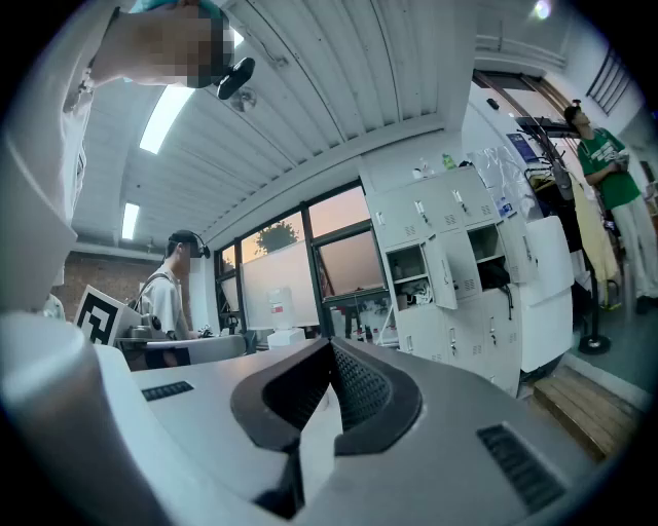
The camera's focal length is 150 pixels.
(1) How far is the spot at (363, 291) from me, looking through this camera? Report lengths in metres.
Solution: 1.8 meters.
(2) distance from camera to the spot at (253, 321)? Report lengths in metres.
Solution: 2.5 meters.
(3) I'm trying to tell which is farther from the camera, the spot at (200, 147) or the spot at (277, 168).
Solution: The spot at (277, 168).
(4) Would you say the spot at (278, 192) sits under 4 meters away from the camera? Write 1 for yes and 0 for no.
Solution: 1
